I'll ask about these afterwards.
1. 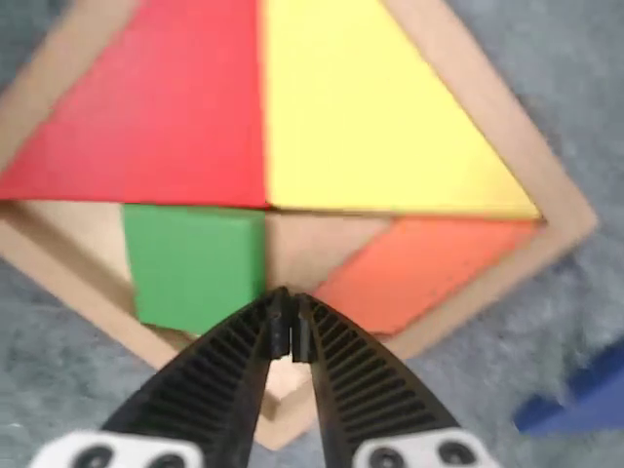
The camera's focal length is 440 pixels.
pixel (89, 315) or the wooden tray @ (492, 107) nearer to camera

the wooden tray @ (492, 107)

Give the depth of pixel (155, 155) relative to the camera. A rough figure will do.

roughly 4 inches

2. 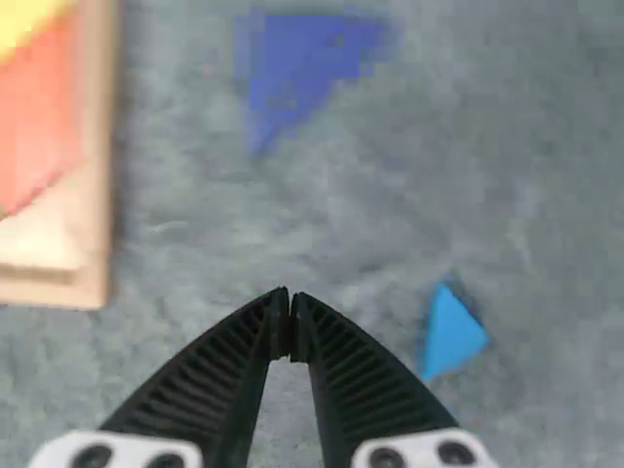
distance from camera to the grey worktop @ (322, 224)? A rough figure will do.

roughly 7 inches

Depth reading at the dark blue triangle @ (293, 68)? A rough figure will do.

roughly 6 inches

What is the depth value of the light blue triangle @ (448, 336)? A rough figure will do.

roughly 7 inches

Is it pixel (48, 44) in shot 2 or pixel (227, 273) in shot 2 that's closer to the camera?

pixel (48, 44) in shot 2

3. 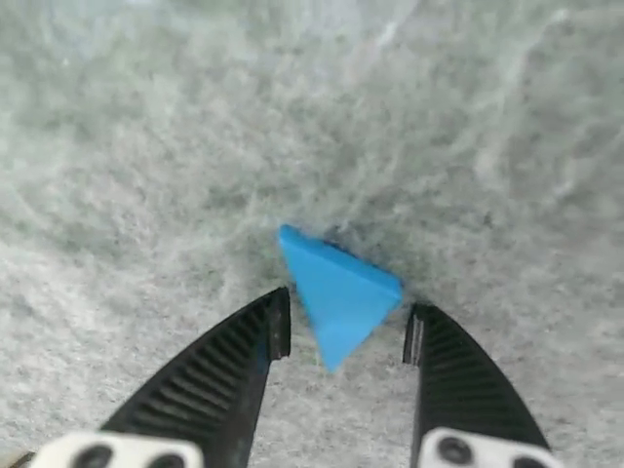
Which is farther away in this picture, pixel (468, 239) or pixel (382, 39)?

pixel (468, 239)

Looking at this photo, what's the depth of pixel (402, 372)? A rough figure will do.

roughly 5 inches

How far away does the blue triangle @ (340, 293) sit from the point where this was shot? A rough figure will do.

roughly 4 inches

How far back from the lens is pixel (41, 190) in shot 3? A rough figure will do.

roughly 4 inches

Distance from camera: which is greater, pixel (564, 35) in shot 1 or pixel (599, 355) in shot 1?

pixel (599, 355) in shot 1

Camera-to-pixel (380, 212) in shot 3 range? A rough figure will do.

roughly 4 inches

